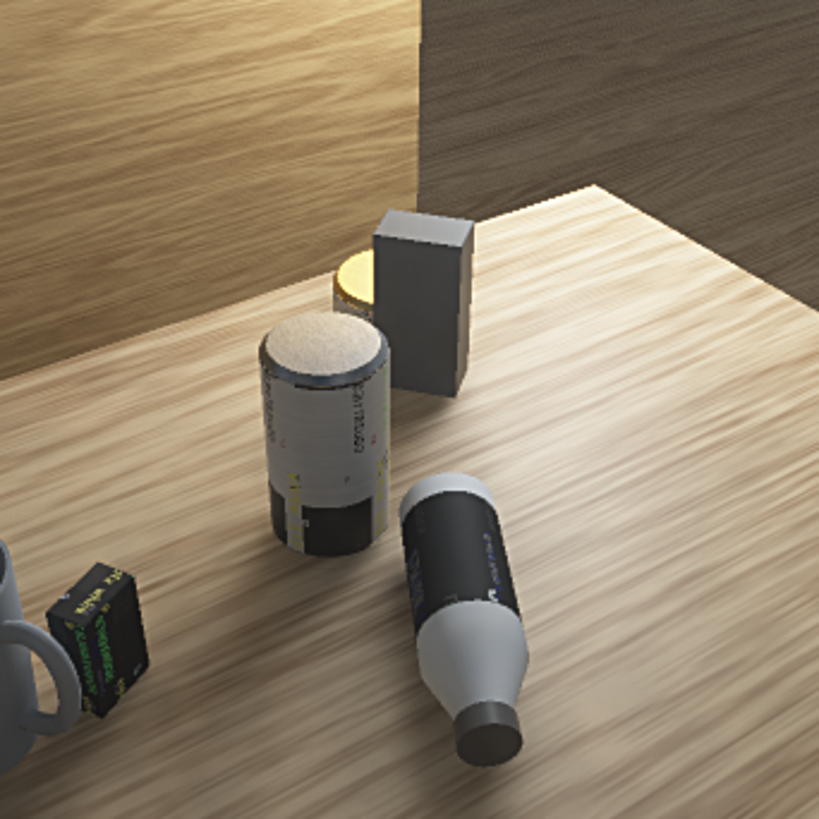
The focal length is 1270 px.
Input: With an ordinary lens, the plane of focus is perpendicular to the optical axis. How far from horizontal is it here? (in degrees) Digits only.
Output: 54
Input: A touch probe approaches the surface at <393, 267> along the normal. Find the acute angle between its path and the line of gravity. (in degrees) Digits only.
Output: 90
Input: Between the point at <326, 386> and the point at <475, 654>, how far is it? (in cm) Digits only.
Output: 15.0
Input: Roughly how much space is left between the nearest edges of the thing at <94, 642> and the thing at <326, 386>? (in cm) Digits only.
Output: 10.6
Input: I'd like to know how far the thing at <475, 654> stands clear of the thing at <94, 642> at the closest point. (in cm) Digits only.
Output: 13.1
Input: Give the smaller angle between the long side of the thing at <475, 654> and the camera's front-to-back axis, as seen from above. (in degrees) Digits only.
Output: 6
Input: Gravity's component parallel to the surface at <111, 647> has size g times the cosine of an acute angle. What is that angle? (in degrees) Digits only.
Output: 0
